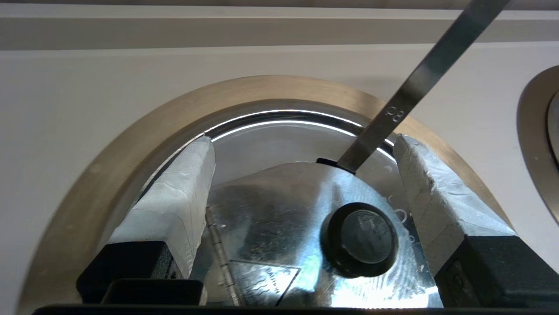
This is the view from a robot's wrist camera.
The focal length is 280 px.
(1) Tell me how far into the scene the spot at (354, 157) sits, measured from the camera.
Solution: 20.2 cm.
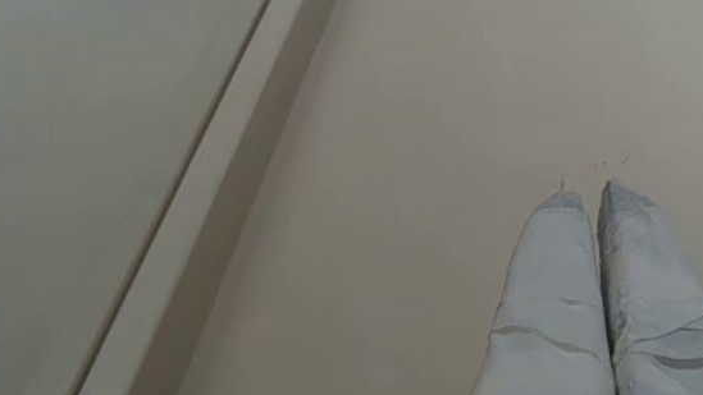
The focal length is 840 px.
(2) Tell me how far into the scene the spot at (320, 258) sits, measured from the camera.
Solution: 30.4 cm.
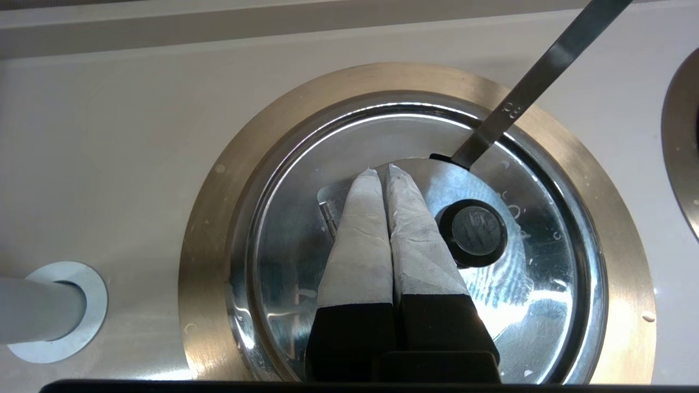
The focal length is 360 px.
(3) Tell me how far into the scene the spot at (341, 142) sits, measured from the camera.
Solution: 25.3 cm.
